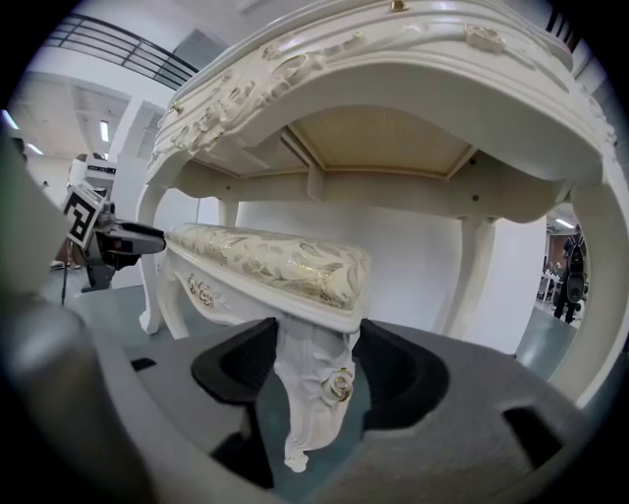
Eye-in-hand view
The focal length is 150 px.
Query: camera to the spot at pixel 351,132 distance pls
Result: Approx. 22.6 centimeters.
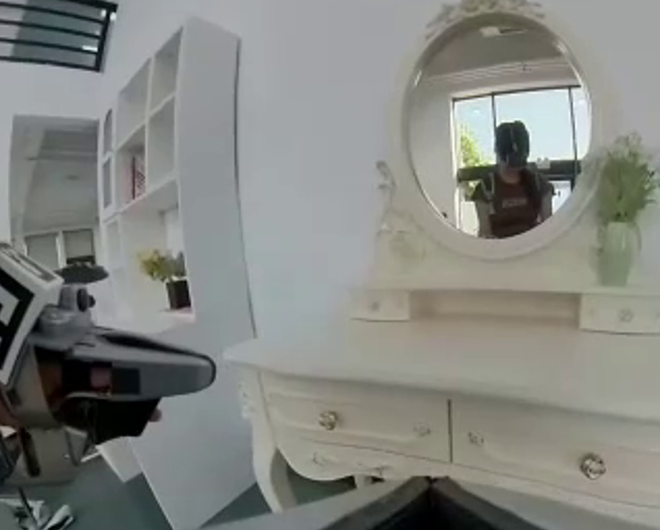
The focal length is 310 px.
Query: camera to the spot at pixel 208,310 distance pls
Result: Approx. 119.4 centimeters.
